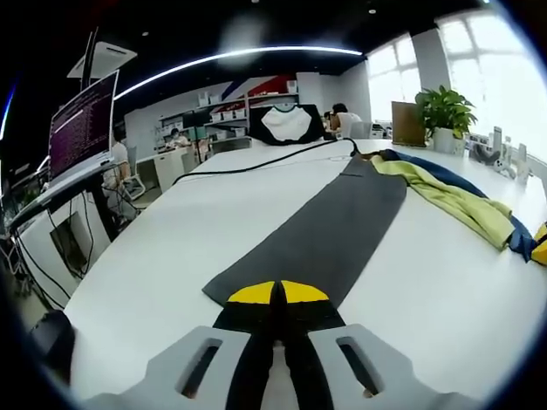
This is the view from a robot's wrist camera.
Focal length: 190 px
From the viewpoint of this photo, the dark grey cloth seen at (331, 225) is 7 in away.
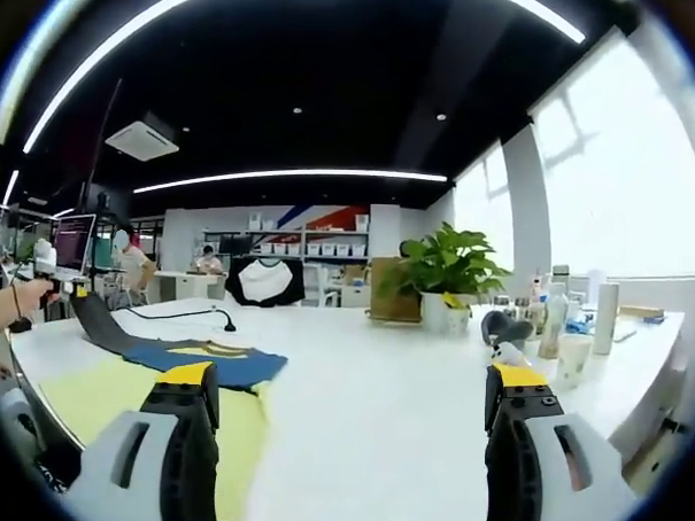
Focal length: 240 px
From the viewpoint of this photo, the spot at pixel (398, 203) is 218 in away.
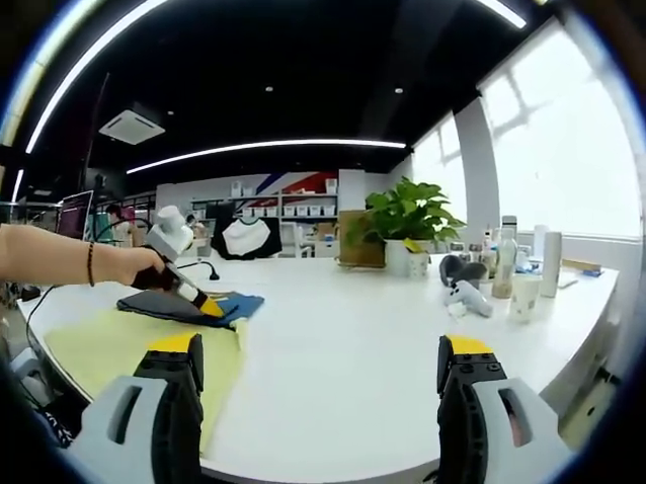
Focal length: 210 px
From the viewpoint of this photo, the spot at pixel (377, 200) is 31 in away.
